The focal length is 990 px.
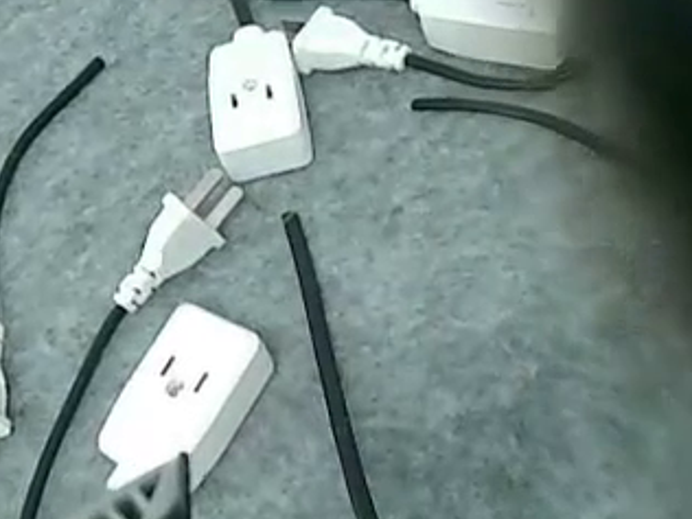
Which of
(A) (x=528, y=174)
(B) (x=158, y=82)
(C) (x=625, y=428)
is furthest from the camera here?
(B) (x=158, y=82)

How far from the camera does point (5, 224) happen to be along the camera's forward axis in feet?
1.14

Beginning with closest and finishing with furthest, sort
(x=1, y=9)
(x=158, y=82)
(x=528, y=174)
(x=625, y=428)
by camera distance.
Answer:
(x=625, y=428), (x=528, y=174), (x=158, y=82), (x=1, y=9)

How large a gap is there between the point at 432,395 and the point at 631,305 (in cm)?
6.0

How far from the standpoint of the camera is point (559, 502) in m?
0.25

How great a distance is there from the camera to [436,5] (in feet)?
1.07

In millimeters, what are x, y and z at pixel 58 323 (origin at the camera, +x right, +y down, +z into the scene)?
(-95, 21, 321)

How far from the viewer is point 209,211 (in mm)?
317

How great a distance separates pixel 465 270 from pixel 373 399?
0.05 meters

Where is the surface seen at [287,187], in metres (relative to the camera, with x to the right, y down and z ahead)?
(-0.019, -0.024, 0.325)

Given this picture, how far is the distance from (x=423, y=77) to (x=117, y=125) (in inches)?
4.45

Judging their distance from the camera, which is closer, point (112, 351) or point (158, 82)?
point (112, 351)

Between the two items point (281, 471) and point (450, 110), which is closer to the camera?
point (281, 471)

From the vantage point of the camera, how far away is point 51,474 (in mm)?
291

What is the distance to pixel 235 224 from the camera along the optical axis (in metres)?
0.32

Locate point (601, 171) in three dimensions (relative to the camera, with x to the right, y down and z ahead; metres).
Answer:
(0.076, -0.026, 0.299)

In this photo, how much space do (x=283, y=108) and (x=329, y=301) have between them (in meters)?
0.07

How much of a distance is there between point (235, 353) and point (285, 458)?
0.109 ft

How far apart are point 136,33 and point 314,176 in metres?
0.11

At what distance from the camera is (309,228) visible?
31.5 centimetres

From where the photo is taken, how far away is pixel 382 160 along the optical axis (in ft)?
1.05

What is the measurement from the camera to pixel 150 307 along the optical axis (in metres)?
0.31

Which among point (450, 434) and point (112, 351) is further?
point (112, 351)
